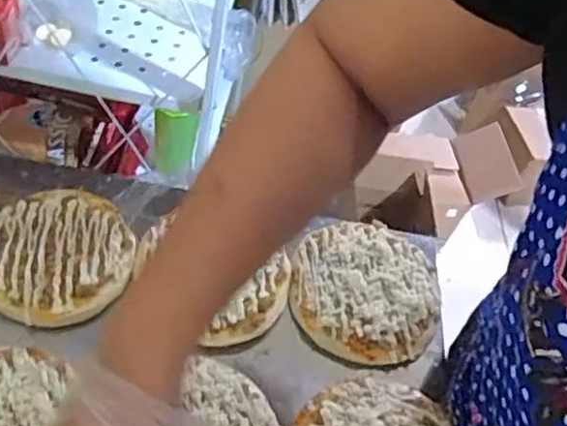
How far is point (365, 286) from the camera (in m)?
0.608
